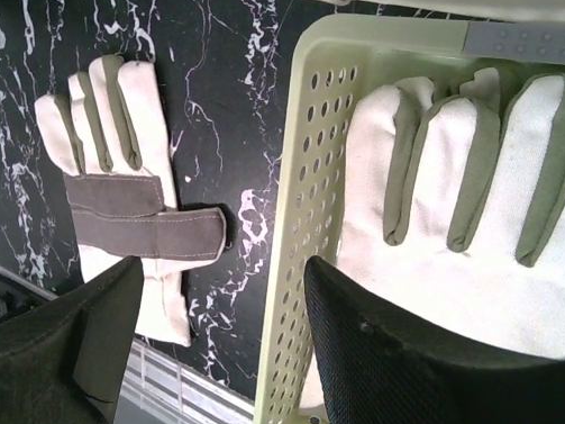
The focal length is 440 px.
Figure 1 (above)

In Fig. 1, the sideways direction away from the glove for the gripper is right.
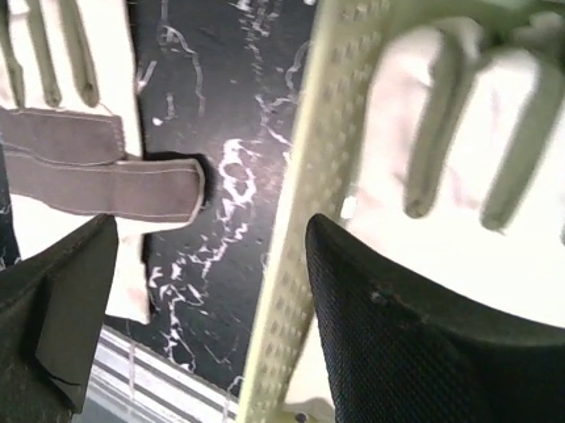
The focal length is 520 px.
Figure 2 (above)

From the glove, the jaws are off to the right as seen in the photo.
